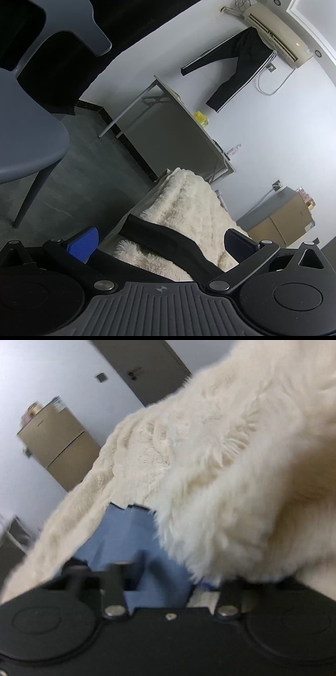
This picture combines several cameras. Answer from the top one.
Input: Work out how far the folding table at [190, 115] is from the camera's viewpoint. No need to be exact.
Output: Roughly 145 centimetres from the viewpoint.
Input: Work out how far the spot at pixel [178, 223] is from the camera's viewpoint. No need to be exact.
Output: Roughly 45 centimetres from the viewpoint.
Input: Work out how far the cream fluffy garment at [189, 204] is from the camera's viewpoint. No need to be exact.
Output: Roughly 57 centimetres from the viewpoint.
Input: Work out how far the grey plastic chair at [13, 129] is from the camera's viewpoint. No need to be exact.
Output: Roughly 28 centimetres from the viewpoint.
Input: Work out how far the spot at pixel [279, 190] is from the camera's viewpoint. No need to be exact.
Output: Roughly 173 centimetres from the viewpoint.
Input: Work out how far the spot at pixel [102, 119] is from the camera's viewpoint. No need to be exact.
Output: Roughly 200 centimetres from the viewpoint.
